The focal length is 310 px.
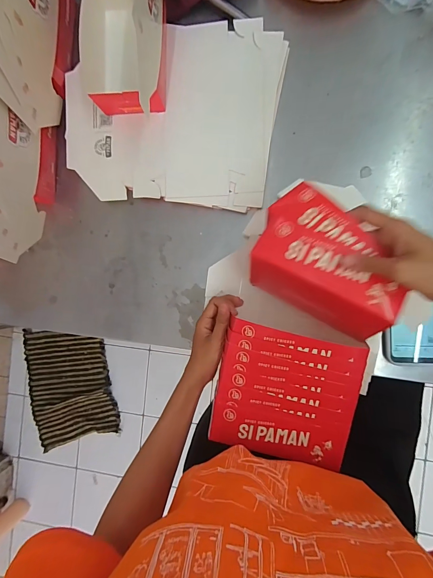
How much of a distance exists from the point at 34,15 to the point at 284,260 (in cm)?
49.7

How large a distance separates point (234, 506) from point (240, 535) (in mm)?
30

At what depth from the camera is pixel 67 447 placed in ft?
4.628

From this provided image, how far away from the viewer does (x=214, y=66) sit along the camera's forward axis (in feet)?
1.654

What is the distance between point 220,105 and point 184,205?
0.562ft

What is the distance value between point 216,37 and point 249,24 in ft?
0.186

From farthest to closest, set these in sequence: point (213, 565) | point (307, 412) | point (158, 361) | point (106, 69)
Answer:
point (158, 361)
point (106, 69)
point (307, 412)
point (213, 565)

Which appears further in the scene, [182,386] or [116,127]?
[116,127]

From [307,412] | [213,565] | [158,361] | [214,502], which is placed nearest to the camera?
[213,565]

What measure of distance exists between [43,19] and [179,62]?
0.670 ft

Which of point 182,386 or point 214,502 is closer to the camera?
point 214,502

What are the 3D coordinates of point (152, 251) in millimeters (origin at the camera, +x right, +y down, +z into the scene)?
(-114, -67, 548)

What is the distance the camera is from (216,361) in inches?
17.43

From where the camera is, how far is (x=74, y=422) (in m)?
1.414

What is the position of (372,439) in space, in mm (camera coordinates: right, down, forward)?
(287, 276, 561)

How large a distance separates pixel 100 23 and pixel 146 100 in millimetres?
191

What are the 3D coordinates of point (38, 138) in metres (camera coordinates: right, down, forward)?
(-0.288, -0.244, 0.495)

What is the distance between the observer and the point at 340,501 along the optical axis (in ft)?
1.020

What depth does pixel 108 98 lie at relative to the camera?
19.08 inches

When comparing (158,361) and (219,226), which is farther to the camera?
(158,361)

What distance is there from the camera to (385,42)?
492 mm

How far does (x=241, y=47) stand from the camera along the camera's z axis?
1.627ft

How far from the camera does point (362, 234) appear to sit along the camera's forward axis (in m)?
0.342
